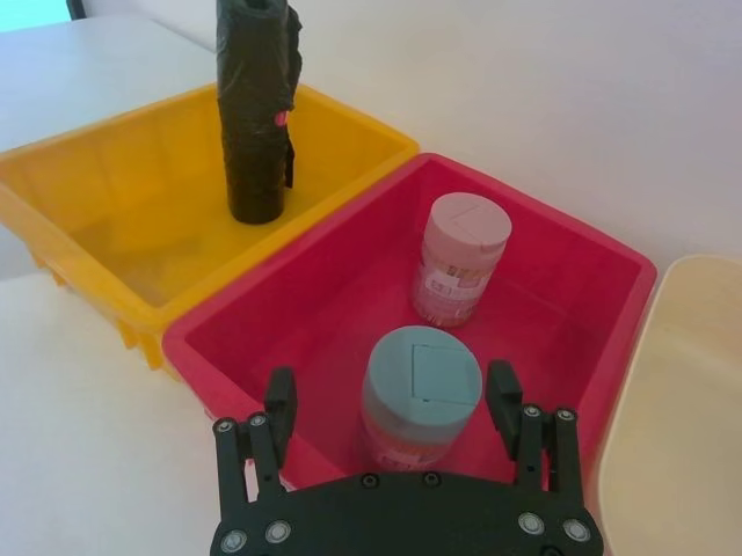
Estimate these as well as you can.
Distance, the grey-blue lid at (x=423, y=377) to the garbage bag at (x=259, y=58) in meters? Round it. 0.20 metres
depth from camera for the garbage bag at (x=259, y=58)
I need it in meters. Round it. 0.26 metres
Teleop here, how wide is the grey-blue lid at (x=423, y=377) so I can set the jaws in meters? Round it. 0.05 metres
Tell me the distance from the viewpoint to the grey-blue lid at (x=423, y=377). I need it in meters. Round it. 0.19 metres
